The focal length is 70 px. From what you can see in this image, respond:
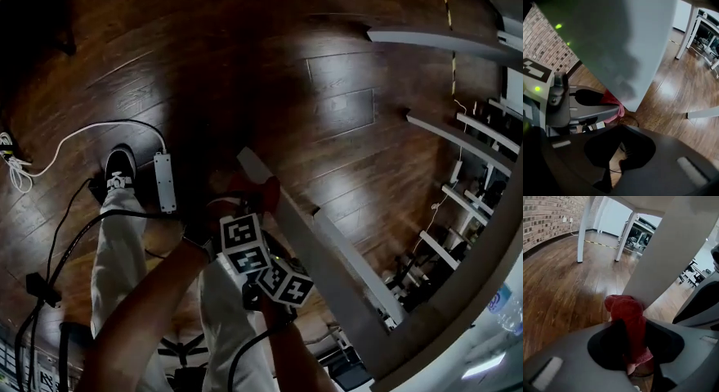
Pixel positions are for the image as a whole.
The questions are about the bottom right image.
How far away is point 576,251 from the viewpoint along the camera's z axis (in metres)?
0.743

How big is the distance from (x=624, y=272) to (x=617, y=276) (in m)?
0.136

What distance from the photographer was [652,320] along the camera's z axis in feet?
0.288

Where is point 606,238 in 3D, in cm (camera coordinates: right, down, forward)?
(-56.0, -188.8, 189.7)

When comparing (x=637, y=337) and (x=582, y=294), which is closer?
(x=637, y=337)

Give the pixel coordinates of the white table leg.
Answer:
(668, 250)

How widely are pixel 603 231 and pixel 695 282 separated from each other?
5129mm

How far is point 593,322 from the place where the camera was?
14.05 inches

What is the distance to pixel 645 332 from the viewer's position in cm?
8.5

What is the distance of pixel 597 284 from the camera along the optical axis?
52.7 centimetres

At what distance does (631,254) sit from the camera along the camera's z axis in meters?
1.443

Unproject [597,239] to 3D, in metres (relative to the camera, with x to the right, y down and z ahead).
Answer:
(-0.656, -1.345, 1.408)

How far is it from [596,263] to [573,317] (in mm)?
590

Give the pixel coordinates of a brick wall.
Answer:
(529, 218)

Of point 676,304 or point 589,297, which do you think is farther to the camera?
point 676,304

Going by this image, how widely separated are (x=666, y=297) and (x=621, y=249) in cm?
85.5

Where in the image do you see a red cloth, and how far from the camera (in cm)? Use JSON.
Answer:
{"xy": [628, 326], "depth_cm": 8.5}

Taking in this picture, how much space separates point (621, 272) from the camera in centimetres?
75.2

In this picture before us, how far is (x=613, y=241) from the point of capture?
1818 millimetres

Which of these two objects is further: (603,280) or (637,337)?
(603,280)
